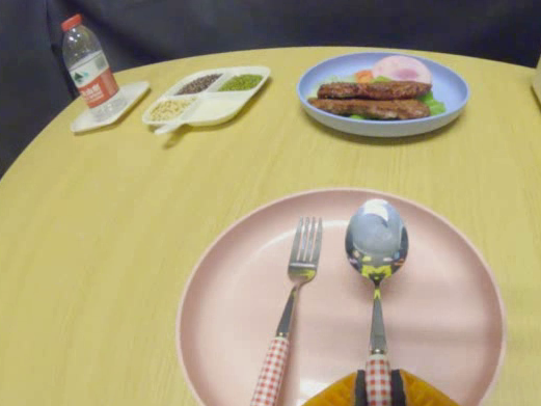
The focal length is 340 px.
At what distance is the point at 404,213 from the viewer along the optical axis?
22.5cm

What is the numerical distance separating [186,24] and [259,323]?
0.744m

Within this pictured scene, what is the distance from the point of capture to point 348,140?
1.103ft

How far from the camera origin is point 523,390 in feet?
0.419

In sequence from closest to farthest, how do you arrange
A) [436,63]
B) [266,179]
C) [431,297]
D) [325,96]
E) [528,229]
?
[431,297] → [528,229] → [266,179] → [325,96] → [436,63]

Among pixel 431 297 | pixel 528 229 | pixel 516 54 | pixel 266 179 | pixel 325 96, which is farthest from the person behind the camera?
pixel 516 54

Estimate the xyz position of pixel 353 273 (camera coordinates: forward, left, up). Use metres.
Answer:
(0.218, -0.055, -0.055)

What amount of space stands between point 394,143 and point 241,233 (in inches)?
7.55

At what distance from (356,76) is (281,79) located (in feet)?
0.372

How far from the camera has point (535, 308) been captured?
0.539ft

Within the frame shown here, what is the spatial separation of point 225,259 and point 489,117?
0.348 metres

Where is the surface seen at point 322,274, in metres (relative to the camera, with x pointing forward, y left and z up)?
(0.222, -0.034, -0.056)

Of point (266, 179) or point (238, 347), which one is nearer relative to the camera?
point (238, 347)

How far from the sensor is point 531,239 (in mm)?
206

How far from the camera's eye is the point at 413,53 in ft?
1.607

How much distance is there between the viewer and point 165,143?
0.403 metres

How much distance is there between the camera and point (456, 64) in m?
0.443

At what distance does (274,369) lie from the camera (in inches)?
6.29

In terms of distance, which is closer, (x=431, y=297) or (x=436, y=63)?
(x=431, y=297)

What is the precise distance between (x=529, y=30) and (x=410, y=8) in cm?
24.6

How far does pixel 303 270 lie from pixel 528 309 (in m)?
0.162

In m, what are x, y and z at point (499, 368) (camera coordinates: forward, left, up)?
(0.128, -0.116, -0.104)

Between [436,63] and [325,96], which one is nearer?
[325,96]
